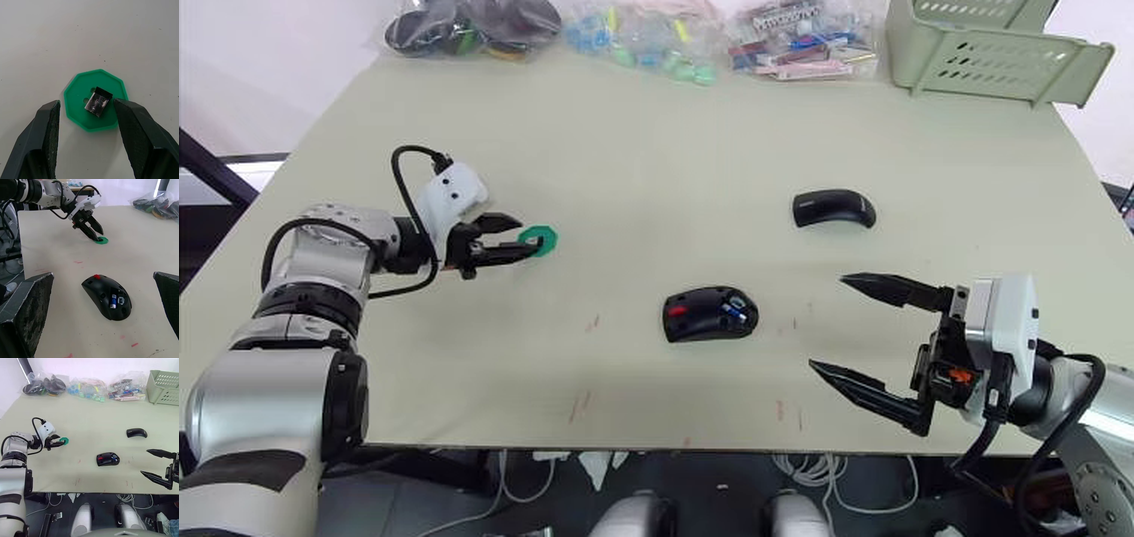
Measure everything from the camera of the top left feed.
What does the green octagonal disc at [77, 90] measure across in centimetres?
4.6

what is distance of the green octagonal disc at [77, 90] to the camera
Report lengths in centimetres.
11.3

